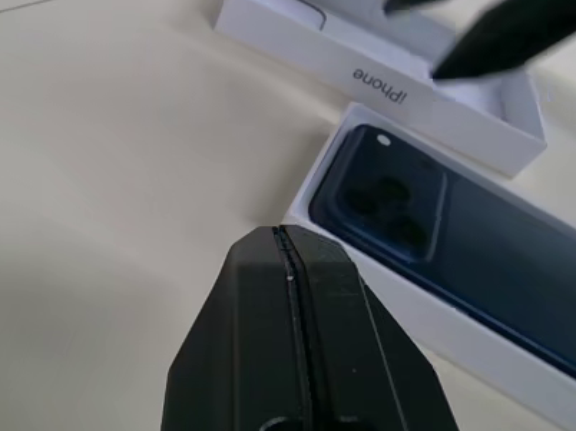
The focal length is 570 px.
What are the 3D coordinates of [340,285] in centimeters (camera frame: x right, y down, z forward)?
(0.6, 0.9, 7.3)

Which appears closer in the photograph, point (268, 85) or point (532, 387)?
point (532, 387)

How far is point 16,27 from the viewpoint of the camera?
20.5 centimetres

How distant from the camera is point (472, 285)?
182 mm

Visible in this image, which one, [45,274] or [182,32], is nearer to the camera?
[45,274]

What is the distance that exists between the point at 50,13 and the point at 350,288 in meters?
0.20

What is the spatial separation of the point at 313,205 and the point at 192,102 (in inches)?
2.87

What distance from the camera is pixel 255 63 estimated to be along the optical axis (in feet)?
0.86

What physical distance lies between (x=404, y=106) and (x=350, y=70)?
3.2 centimetres

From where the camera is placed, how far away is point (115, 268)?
151 mm

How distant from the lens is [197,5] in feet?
0.91

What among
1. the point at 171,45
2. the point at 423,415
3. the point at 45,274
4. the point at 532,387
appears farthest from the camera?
the point at 171,45

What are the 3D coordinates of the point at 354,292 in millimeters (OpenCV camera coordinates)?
(8, 10, 73)

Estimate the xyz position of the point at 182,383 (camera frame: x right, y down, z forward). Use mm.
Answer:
(-12, 19, 64)

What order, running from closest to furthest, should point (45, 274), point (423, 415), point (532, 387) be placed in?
point (423, 415), point (45, 274), point (532, 387)

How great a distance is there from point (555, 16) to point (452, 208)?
0.07 meters

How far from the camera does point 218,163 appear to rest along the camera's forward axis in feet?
0.67

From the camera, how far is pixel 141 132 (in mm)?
195

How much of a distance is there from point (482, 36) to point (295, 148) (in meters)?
0.08

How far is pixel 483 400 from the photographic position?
0.601 feet

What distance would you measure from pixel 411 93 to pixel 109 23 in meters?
0.14

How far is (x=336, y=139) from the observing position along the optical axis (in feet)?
0.72

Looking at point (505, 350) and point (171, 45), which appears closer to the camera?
point (505, 350)
